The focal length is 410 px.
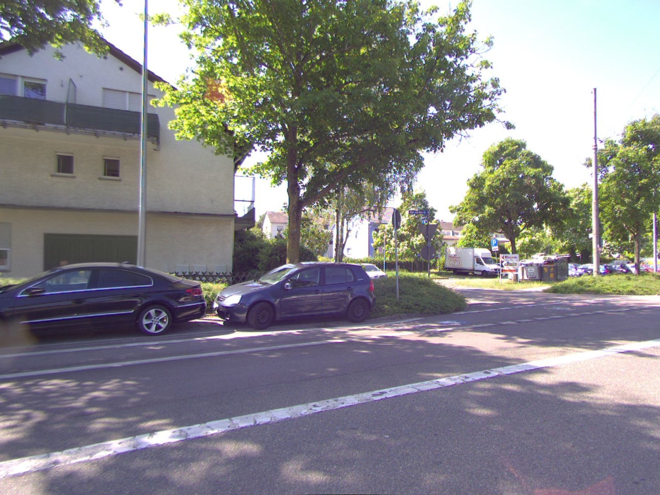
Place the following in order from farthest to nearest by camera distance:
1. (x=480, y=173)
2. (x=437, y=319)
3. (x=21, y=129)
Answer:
(x=480, y=173)
(x=21, y=129)
(x=437, y=319)

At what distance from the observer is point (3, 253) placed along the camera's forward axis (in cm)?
1595

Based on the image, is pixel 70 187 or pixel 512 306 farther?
pixel 70 187

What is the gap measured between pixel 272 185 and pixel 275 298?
7767mm

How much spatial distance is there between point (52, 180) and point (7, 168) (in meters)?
1.46

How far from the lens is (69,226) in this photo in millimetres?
16575

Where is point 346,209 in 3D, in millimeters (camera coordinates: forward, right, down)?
(22632, 972, -2008)

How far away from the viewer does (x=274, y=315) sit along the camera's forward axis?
9.59m

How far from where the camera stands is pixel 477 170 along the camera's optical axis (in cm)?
2836

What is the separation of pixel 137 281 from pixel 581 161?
2607 cm

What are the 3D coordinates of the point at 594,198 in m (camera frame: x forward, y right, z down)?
(21.84, 14.67, -2.62)

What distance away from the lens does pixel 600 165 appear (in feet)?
79.1

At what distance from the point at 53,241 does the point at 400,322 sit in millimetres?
14343

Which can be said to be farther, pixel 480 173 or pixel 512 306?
pixel 480 173

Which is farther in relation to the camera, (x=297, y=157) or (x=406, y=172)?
(x=406, y=172)

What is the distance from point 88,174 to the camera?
55.2 feet

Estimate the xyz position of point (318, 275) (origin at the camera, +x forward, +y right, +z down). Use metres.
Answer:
(10.15, -0.28, 0.67)

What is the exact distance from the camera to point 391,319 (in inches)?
411

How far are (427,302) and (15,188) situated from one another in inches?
622

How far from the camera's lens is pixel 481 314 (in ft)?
36.1

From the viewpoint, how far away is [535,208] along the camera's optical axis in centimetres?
2904

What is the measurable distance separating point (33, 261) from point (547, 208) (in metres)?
30.7

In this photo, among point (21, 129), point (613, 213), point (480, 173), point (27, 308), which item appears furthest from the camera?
point (480, 173)
